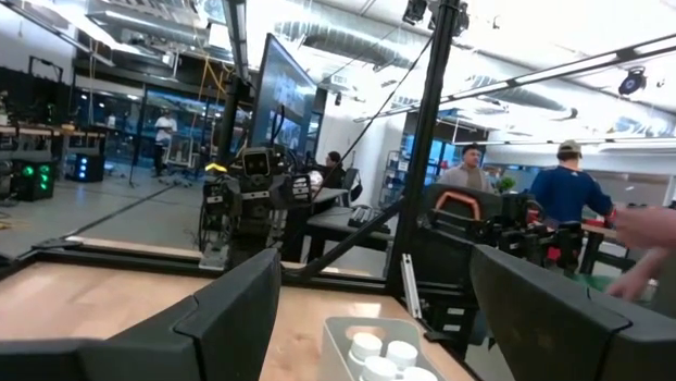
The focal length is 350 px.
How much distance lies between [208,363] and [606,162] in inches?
223.80

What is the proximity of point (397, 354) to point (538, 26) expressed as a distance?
412.7cm

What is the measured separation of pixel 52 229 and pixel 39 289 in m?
3.264

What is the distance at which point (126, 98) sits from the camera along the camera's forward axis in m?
4.885

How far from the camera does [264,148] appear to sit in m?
0.633

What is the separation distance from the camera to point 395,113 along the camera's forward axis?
4.504m

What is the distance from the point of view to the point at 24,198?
144.53 inches

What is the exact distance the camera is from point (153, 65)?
4903 mm

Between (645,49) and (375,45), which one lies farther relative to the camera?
(375,45)

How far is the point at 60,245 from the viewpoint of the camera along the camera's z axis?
0.678m

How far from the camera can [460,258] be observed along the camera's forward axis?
3.049 ft

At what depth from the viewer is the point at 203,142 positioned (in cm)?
505.4

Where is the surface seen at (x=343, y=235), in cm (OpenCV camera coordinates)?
(2.1, 15.9, 123.9)

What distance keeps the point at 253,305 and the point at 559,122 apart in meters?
5.513

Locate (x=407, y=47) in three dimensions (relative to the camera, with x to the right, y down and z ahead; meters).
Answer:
(0.809, -1.675, 4.140)

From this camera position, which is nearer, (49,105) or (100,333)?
(100,333)

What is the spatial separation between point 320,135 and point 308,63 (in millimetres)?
947

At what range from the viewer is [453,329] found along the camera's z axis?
2.837 ft

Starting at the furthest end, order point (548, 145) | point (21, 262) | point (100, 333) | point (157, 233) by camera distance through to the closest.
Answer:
point (548, 145) > point (157, 233) > point (21, 262) > point (100, 333)

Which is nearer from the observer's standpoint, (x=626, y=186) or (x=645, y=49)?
(x=645, y=49)

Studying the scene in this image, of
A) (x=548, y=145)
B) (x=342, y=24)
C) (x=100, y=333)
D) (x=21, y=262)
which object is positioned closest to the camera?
(x=100, y=333)

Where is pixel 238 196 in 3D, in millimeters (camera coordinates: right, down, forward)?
(-157, 10, 558)

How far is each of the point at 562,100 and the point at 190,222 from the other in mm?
4830
